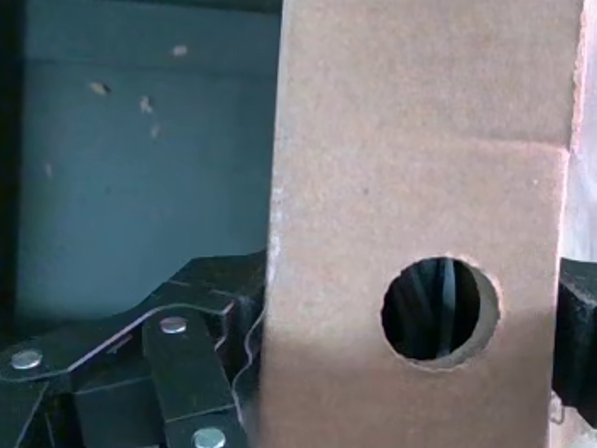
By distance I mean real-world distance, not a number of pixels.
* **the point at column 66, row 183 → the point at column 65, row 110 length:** 4.6 centimetres.
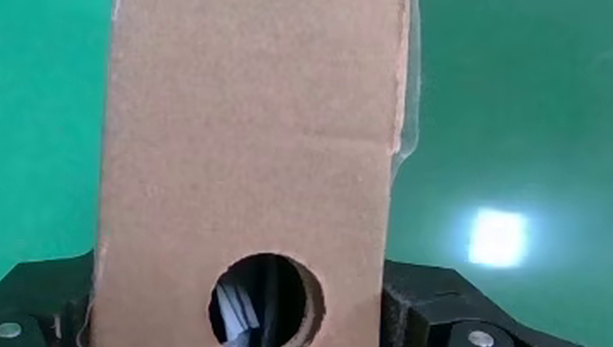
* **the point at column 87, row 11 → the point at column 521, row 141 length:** 40.8 centimetres.
